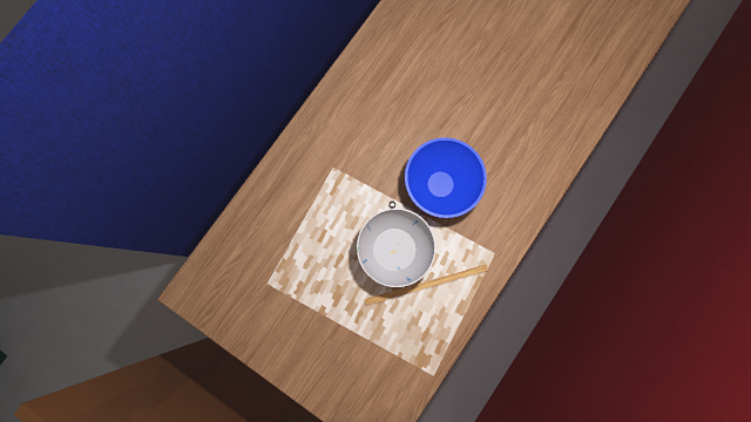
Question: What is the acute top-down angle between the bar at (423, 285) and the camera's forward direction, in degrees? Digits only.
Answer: 72

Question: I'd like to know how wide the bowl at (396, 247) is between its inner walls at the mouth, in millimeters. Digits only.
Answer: 132

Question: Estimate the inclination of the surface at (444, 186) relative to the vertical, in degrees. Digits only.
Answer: 89

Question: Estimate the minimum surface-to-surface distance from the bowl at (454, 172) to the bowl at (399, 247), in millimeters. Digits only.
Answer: 13

